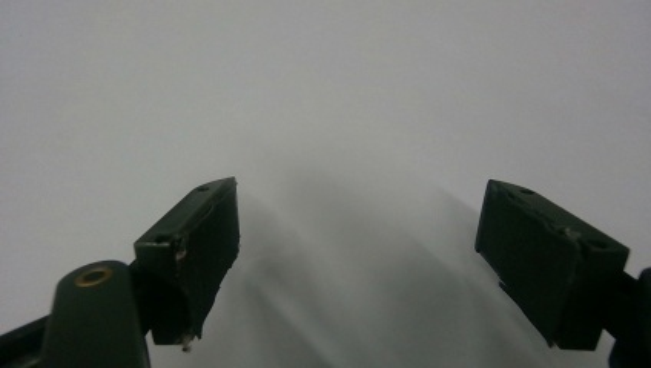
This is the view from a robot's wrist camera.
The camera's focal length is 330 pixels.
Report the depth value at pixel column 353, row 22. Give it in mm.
Approximately 208 mm.
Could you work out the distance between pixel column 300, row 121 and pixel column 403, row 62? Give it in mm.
Approximately 74 mm.
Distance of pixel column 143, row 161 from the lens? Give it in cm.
Approximately 14.2 cm.
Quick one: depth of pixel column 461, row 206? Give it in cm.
Approximately 13.8 cm.
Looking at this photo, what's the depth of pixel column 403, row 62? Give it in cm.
Approximately 18.8 cm.
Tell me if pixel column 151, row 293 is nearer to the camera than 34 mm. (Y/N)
N.
